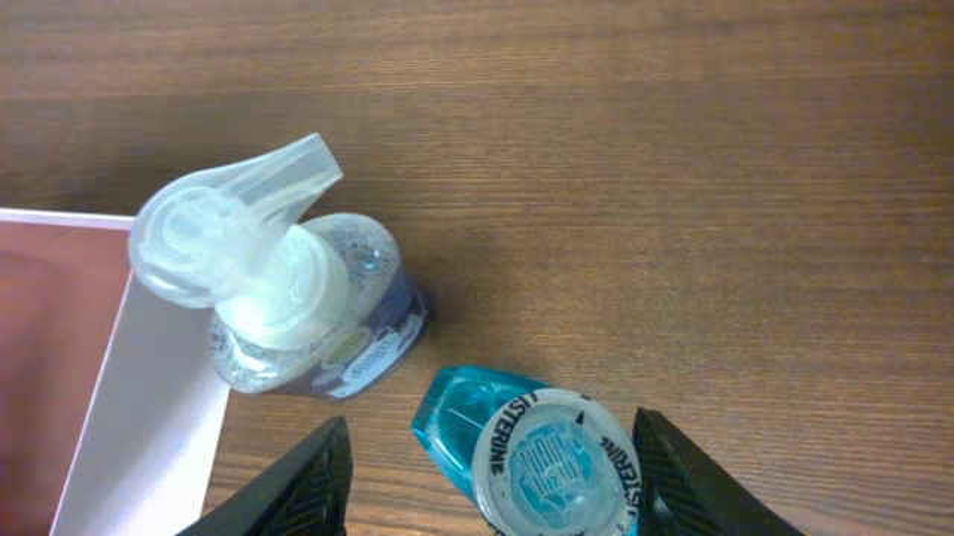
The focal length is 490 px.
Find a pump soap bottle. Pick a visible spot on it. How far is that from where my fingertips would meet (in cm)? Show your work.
Where the fingertips would meet: at (471, 443), depth ≈ 9.5 cm
Pump soap bottle: at (306, 285), depth ≈ 15.6 cm
Forward = object depth − fingertip depth = 15.6 − 9.5 = 6.1 cm
Right of the fingertips ≈ -5.3 cm
Down from the fingertips ≈ -2.9 cm
Total distance = √(forward² + right² + down²) = √(6.1² + (-5.3)² + (-2.9)²) = 8.6 cm
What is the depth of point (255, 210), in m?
0.12
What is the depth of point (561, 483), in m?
0.09
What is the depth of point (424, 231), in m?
0.30
